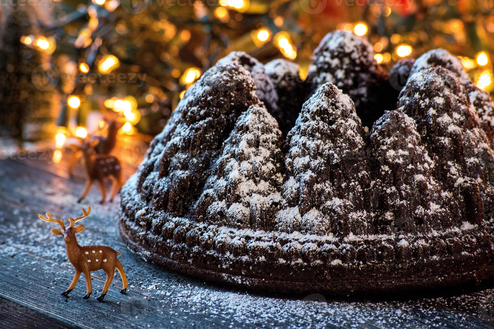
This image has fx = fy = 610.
The depth of the toy deer figurine at (87, 256) is 27.3 cm.
The maximum extent of the toy deer figurine at (87, 256) is roughly 4.9 cm.
